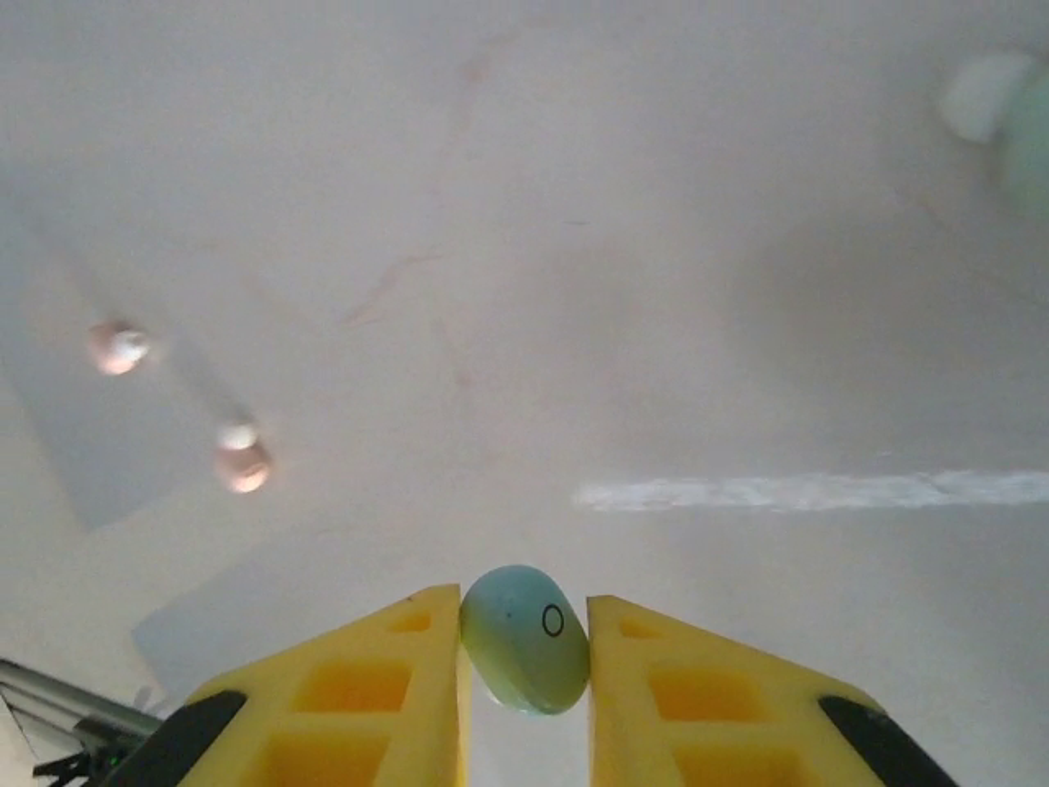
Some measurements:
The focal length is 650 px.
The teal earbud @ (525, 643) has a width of 1.4 centimeters.
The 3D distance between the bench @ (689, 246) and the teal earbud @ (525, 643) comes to 8.7 centimeters.
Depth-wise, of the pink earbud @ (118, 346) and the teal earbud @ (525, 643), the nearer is the teal earbud.
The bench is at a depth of 13.1 centimeters.
